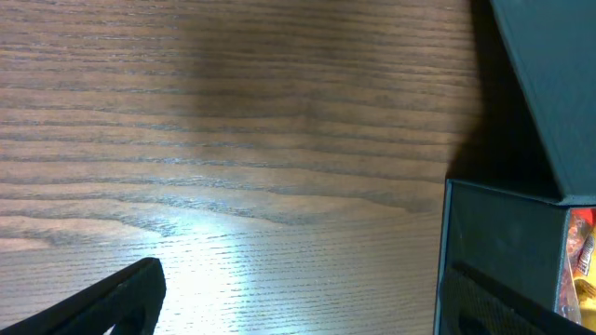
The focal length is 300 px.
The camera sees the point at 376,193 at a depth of 20.4 cm.
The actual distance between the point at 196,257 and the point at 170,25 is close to 13.8 cm.
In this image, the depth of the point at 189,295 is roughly 19.1 cm.
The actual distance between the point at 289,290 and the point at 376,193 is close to 8.8 cm.
